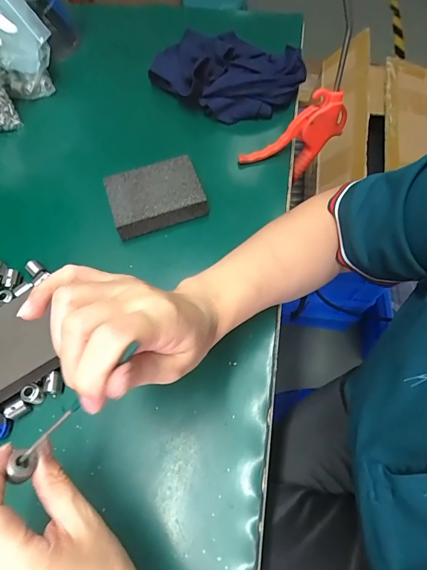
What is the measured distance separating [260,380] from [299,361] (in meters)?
0.768

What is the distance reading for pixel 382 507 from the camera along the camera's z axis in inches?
10.04

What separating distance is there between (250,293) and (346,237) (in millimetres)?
104

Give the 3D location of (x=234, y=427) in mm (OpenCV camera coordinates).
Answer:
(18, 123, 318)

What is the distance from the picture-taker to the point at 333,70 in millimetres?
669

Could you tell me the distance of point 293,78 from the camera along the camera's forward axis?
461 millimetres

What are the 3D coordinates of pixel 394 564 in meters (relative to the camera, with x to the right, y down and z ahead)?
(0.116, 0.179, 0.236)

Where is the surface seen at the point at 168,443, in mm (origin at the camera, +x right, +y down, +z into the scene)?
(-38, 135, 315)

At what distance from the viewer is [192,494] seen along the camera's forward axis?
0.974 feet

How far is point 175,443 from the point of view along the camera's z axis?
315 millimetres

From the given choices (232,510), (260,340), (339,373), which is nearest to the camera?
(232,510)

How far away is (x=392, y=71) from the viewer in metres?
0.648

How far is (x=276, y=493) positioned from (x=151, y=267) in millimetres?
272

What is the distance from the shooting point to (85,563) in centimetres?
19.9

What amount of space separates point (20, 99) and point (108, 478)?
48.8 centimetres

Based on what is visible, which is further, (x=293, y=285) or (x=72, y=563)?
(x=293, y=285)

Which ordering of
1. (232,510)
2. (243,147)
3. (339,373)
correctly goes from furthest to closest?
(339,373)
(243,147)
(232,510)

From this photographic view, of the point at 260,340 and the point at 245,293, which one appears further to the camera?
the point at 260,340

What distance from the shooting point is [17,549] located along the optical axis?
0.184 metres

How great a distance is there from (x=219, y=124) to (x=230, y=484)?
1.337ft

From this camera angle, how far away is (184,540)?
0.934 ft

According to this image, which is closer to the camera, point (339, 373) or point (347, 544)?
point (347, 544)

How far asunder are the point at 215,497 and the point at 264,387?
9.6 cm
